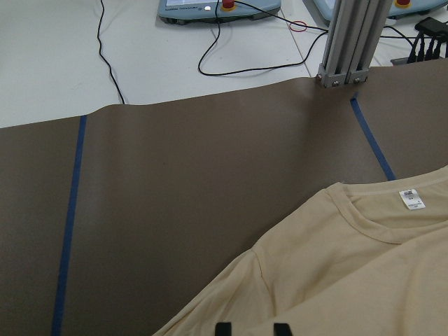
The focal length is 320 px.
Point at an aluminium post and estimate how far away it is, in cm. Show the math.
Position in the image: (347, 42)
Endpoints: (327, 35), (376, 48)
Apparent size = sqrt((376 - 327)^2 + (48 - 35)^2) = 51 px
Actual size: about 6.9 cm
Distance = focal length * actual size / apparent size = 320 * 6.9 / 51 = 43.3 cm
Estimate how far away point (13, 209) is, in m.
0.413
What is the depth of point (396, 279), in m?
0.330
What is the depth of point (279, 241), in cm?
36.2
